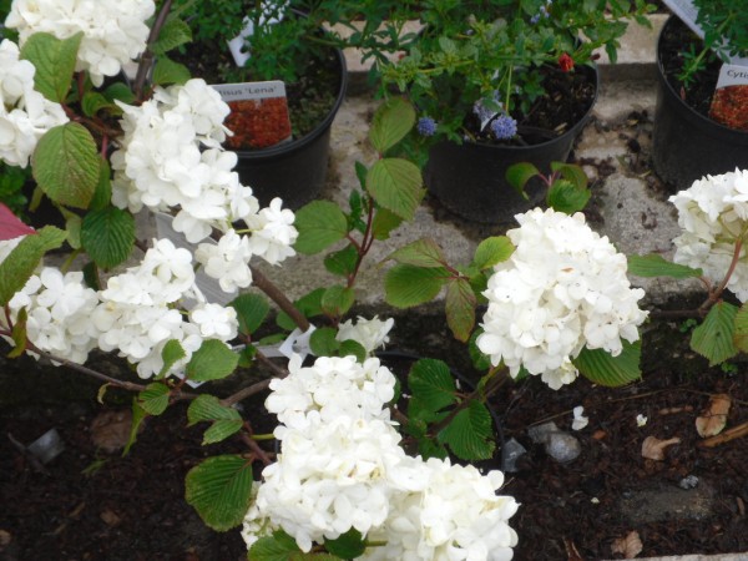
Give me the depth of the white snowball flower at (x=557, y=298). Report lengths in centimeters. Tell me briefly.
=> Depth: 87.9 cm.
Give me the depth of the white flower cluster at (x=196, y=181). Report lengths in centimeters. Tell me briefly.
=> Depth: 91.8 cm.
Give me the depth of the black plastic plant pot at (x=488, y=172). Report lengths in centimeters. Tell me briefly.
=> Depth: 135.6 cm.
